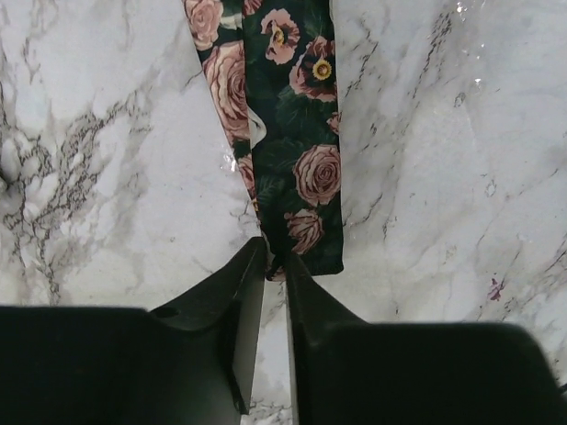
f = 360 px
The point at column 484, row 106 sits 0.14m from the camera.
Between the point at column 177, row 267 and the point at column 160, row 128, the one that comes first in depth is the point at column 160, row 128.
The camera sees the point at column 141, row 84 at a depth of 0.16m.
The distance between the lens and the point at column 250, row 202 is 0.18m.
Measured in 3D, the distance from the point at column 484, row 106 to the point at column 141, row 84 is 0.15m.
The distance between the camera and the point at column 289, row 383 comes out to 0.24m.
